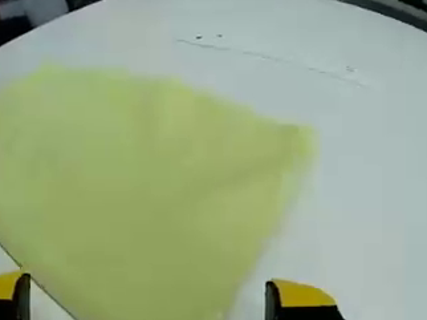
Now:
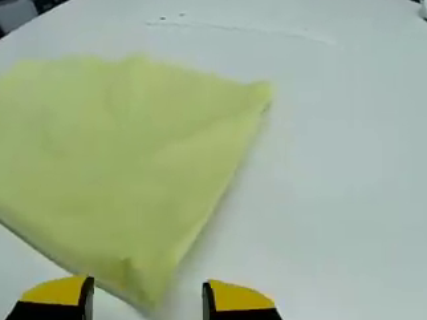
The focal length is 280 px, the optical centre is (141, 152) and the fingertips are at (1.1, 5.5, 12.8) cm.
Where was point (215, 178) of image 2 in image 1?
[251, 235]
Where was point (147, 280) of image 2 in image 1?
out of view
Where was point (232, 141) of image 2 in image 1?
[270, 192]
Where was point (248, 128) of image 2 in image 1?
[287, 178]
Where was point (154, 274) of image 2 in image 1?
out of view
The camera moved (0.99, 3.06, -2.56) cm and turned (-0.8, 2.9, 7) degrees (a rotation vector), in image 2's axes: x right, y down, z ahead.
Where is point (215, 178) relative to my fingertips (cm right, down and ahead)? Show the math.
Match in image 1: (251, 235)
Lens distortion: too large to triangulate
Depth ≈ 17.1 cm
Right of the camera ≈ 4.7 cm
Down from the camera ≈ 1.6 cm
Offset = (right, down, depth) - fingertips = (4.7, 1.6, 17.1) - (1.1, 5.5, 12.8) = (3.6, -3.9, 4.3) cm
If I closed now, would that point be between the fingertips? no
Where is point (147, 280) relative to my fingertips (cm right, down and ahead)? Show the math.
Match in image 1: out of view, so can't triangulate
Depth ≈ 13.3 cm
Right of the camera ≈ 0.3 cm
Down from the camera ≈ 6.6 cm
Offset = (right, down, depth) - fingertips = (0.3, 6.6, 13.3) - (1.1, 5.5, 12.8) = (-0.8, 1.1, 0.5) cm
If I closed now, would that point be between the fingertips? maybe
